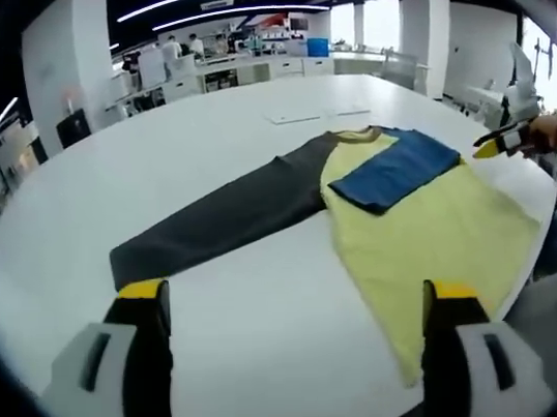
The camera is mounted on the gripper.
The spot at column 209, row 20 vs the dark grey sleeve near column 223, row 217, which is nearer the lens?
the dark grey sleeve near column 223, row 217
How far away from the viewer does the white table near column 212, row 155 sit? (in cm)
42.8 cm
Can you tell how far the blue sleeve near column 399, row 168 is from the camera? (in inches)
13.0 in
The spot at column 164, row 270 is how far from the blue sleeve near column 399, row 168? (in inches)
15.3 in
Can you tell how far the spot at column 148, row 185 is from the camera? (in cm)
37.4 cm
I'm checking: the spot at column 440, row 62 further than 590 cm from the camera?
no
